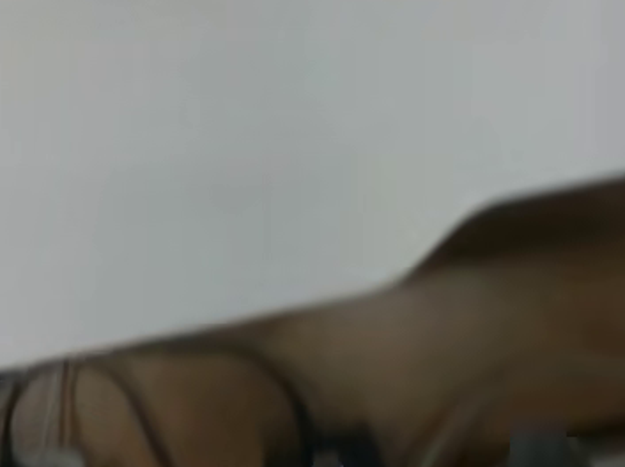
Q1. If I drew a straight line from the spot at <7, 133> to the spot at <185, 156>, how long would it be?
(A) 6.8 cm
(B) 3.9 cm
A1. (A)

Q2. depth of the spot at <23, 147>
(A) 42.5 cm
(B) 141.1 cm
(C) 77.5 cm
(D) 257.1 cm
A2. (A)

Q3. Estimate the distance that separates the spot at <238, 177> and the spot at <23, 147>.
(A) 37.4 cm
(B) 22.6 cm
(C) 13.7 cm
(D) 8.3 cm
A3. (D)

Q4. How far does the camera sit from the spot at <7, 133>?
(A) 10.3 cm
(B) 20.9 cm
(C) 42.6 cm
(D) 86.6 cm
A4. (C)

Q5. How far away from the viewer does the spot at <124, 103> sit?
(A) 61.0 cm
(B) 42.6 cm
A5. (B)

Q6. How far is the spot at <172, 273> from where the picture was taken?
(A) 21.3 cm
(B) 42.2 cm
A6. (B)

